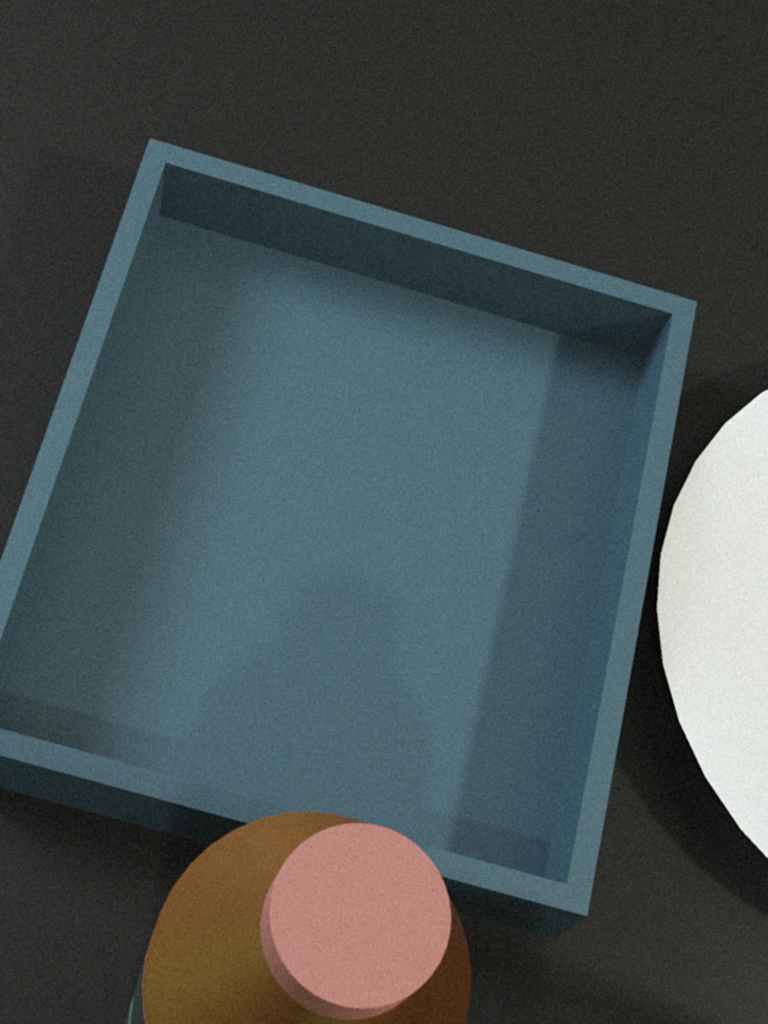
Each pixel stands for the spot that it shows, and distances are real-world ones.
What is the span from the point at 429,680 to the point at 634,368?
126 millimetres

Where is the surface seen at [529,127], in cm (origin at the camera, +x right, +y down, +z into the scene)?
(4.8, -12.8, 59.6)

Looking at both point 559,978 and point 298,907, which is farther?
point 559,978

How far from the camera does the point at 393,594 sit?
1.697 ft

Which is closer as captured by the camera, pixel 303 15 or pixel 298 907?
pixel 298 907

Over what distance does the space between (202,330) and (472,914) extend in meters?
0.19

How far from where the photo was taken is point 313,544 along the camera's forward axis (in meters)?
0.52

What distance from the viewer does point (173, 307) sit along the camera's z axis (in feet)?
1.78

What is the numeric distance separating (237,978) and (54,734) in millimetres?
182

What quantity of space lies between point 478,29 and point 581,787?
272 mm

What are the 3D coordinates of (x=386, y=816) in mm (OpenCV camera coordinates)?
(1, 83, 491)

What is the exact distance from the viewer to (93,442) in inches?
20.46

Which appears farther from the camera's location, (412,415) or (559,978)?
(412,415)

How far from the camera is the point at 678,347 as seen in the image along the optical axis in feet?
1.75

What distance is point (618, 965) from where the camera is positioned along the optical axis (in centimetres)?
48.9

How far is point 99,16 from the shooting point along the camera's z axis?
583 mm

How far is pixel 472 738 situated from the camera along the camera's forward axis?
504 millimetres
